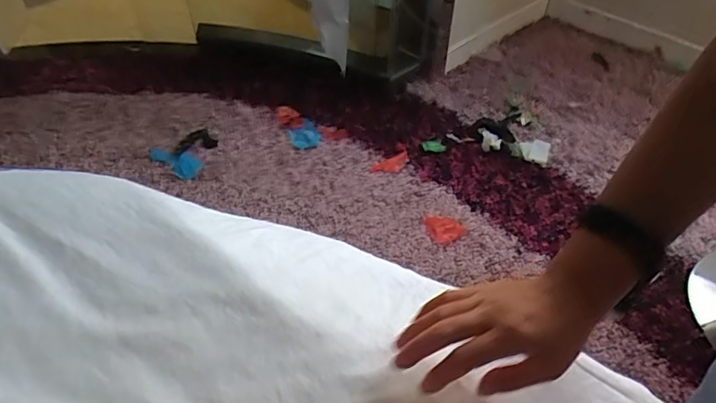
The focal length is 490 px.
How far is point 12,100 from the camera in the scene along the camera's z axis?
4.801 ft

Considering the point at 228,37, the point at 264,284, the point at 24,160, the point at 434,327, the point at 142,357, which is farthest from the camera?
the point at 228,37

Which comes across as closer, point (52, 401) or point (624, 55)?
point (52, 401)

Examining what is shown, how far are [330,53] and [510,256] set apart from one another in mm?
900

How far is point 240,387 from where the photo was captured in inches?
15.32

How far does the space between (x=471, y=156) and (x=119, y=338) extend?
3.642 feet

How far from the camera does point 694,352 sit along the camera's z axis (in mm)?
956

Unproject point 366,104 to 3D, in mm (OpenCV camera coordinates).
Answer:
(26, -303, 1531)

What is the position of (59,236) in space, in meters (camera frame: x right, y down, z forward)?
(-0.303, 0.035, 0.497)

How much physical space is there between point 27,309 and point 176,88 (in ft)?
4.112

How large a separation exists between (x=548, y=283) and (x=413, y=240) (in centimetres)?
79.5

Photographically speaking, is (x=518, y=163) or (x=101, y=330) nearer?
(x=101, y=330)

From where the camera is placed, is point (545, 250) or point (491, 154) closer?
point (545, 250)

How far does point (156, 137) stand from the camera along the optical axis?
140.6cm

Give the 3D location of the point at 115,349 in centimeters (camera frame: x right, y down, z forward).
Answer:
(-20.4, 12.4, 41.2)

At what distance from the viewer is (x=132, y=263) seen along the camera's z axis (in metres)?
0.471

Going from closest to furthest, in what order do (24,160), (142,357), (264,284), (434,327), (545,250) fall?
1. (434,327)
2. (142,357)
3. (264,284)
4. (545,250)
5. (24,160)

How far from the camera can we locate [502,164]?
134.8 centimetres

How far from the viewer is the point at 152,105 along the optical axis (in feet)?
4.953

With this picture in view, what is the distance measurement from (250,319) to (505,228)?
0.896m

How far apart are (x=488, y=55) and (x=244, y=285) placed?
1.535 meters

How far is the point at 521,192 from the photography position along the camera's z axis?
128.4cm

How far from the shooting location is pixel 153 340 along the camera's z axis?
1.371 feet
